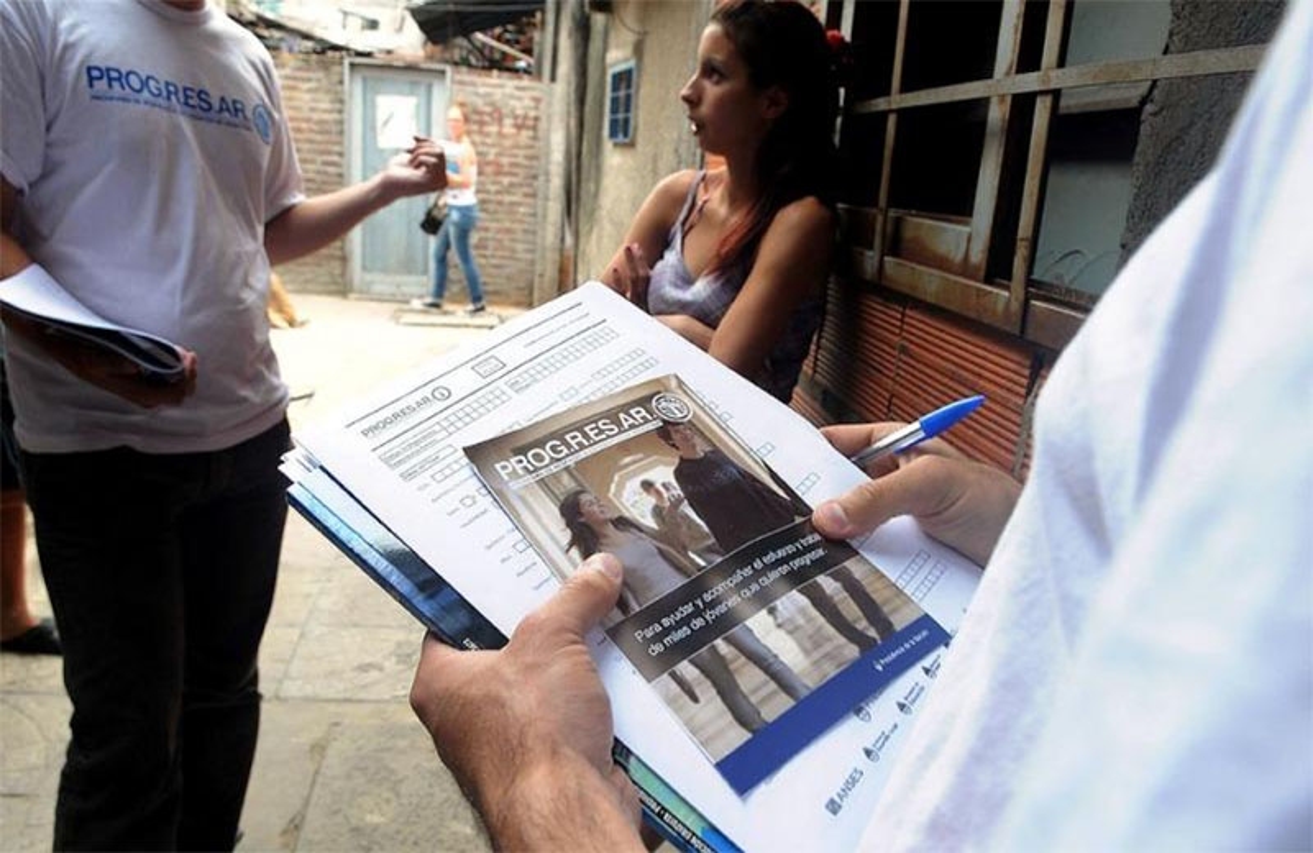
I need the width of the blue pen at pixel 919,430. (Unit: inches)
About 0.5 inches
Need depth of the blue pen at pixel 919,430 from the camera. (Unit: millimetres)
About 725 millimetres
